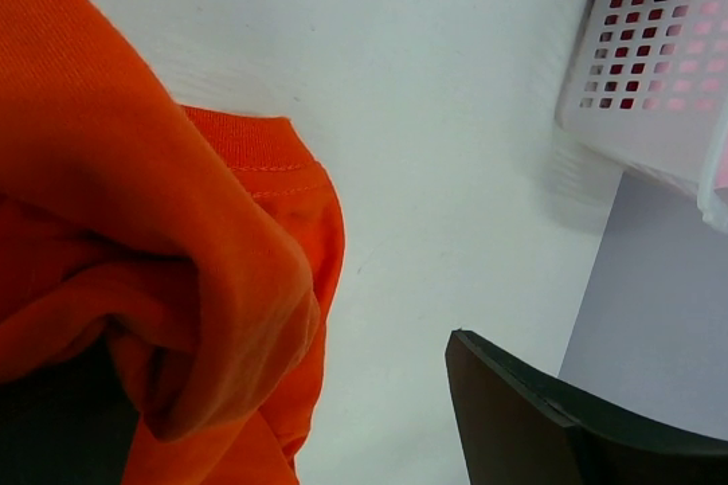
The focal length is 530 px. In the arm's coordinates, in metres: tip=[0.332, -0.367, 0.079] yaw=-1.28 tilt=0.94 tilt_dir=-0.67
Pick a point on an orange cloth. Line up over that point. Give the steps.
Orange cloth: pixel (71, 210)
Where the gripper would land: (182, 286)
Error right in the picture ≈ -0.054 m
Error up in the picture ≈ 0.049 m
Picture right, in the arm's axes = (cos(yaw), sin(yaw)) = (cos(-1.28), sin(-1.28)) = (0.287, -0.958)
Picture up, in the arm's axes = (-sin(yaw), cos(yaw)) = (0.958, 0.287)
Move = error right × picture right + error up × picture up = -0.054 × (0.287, -0.958) + 0.049 × (0.958, 0.287) = (0.031, 0.066) m
Goal = tip + move = (0.332, -0.367) + (0.031, 0.066) = (0.363, -0.301) m
Length of the move = √(0.031² + 0.066²) = 0.073 m
Already lined up (within 0.02 m)? 0.073 ≥ 0.02, so no
